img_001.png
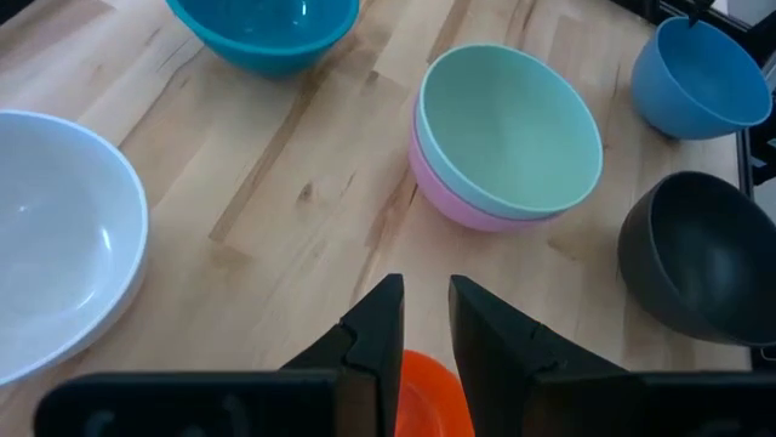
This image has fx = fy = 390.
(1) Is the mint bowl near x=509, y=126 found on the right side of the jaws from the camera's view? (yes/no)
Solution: yes
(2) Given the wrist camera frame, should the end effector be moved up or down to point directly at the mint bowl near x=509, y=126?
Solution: up
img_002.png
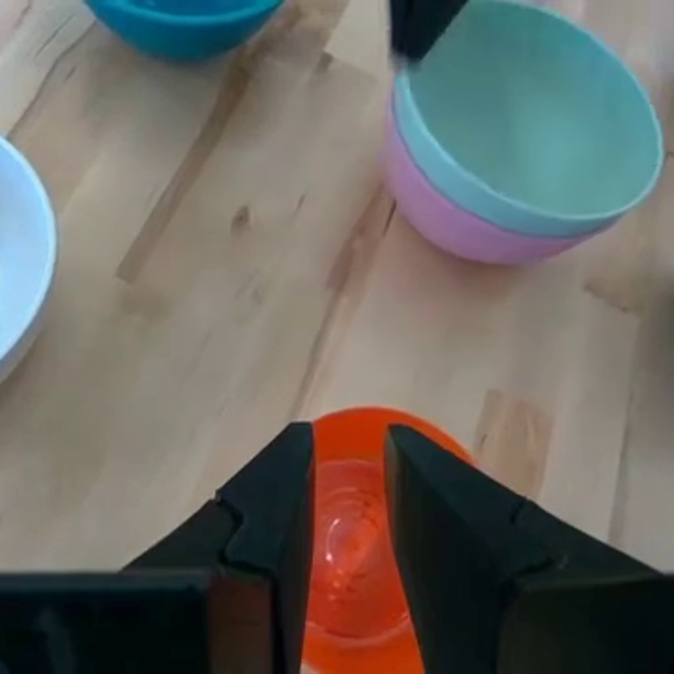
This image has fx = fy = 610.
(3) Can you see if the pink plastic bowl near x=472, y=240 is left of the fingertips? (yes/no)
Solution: no
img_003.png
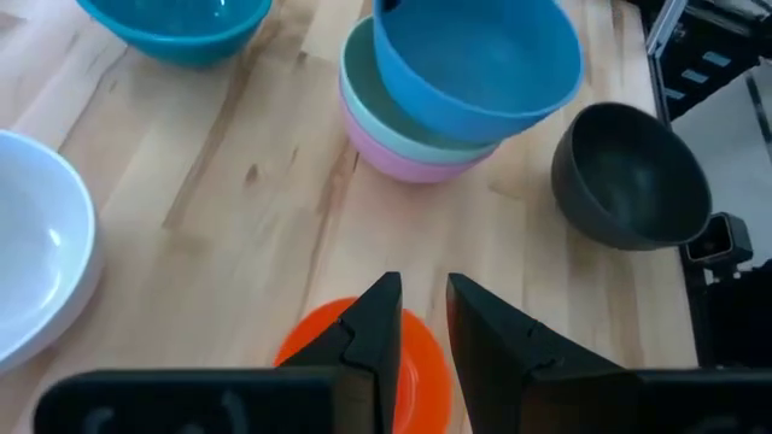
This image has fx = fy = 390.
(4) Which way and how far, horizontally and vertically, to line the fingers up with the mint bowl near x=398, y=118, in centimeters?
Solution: left by 0.4 cm, up by 2.8 cm
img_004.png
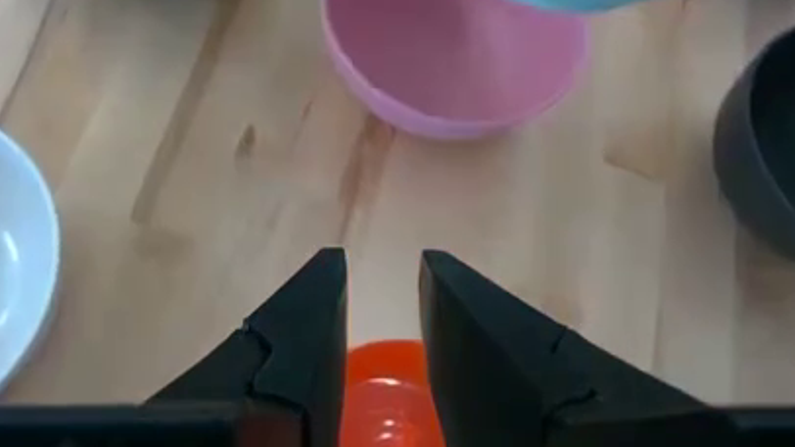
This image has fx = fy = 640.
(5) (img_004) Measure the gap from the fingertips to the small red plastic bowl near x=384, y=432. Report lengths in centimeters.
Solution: around 24.7 cm
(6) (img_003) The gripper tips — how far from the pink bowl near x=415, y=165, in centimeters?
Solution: around 19.7 cm
